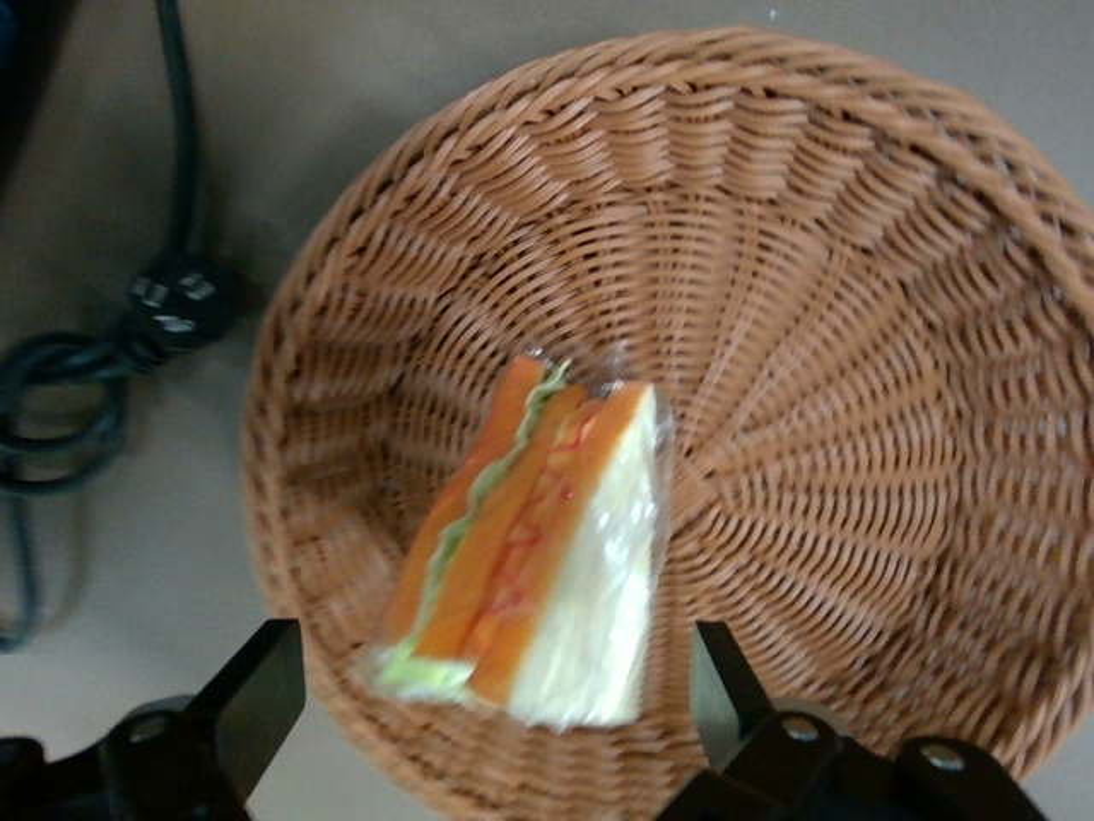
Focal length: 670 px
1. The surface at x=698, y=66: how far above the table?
57 mm.
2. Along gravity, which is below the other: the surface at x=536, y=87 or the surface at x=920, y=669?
The surface at x=920, y=669.
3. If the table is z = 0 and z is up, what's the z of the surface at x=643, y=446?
60 mm.
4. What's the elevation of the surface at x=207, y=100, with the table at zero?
0 mm.
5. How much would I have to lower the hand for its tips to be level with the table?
114 mm.
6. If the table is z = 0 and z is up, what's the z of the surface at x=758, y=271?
16 mm.
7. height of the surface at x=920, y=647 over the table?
24 mm.
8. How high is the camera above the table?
257 mm.
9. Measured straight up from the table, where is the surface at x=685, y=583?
18 mm.
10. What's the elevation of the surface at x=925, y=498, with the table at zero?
16 mm.
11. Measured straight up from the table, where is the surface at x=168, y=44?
0 mm.
